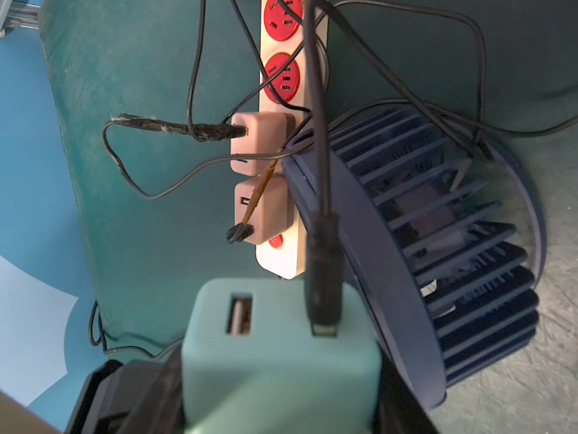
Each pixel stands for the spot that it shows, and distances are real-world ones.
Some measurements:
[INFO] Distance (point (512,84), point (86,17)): 55.7 cm
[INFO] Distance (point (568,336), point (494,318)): 9.6 cm
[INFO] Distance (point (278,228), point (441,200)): 13.8 cm
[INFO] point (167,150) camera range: 40.2 cm
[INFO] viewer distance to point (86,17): 46.7 cm
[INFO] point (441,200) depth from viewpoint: 15.0 cm
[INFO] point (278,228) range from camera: 26.6 cm
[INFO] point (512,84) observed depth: 19.4 cm
